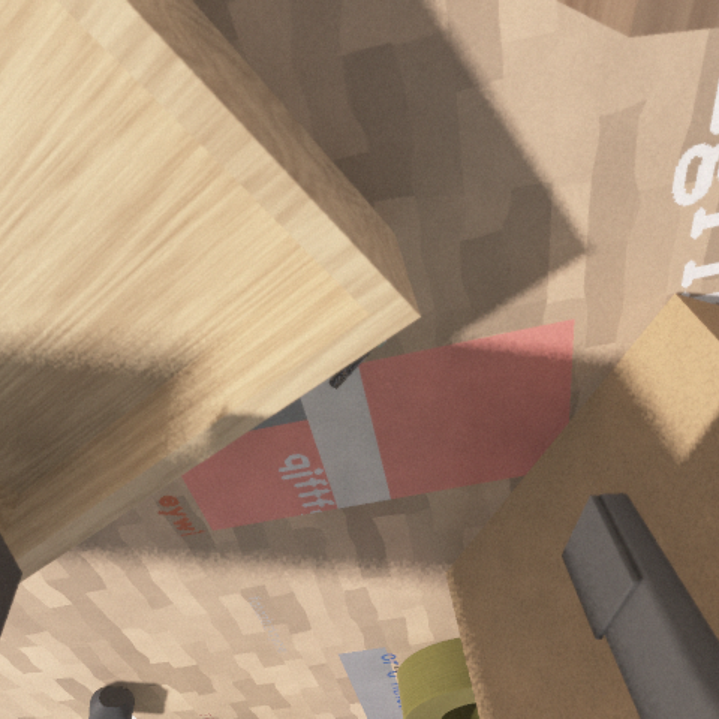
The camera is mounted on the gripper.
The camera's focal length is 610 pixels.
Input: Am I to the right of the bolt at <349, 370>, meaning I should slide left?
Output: No.
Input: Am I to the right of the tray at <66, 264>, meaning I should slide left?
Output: Yes.
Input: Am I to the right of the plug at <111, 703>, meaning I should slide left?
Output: Yes.
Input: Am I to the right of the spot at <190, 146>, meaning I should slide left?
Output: Yes.
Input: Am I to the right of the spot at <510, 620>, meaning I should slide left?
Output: No.
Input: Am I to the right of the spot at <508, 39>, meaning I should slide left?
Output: No.
